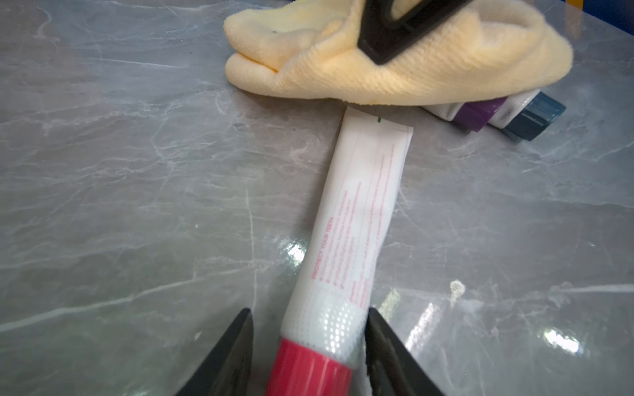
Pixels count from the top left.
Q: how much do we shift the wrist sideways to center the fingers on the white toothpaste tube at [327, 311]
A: 0.6 centimeters right
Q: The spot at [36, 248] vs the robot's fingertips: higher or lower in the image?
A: higher
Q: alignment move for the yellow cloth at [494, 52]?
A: 7.3 centimeters right / 9.5 centimeters up
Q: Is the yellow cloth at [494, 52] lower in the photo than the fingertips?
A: no
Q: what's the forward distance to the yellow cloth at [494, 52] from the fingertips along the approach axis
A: 4.0 centimeters
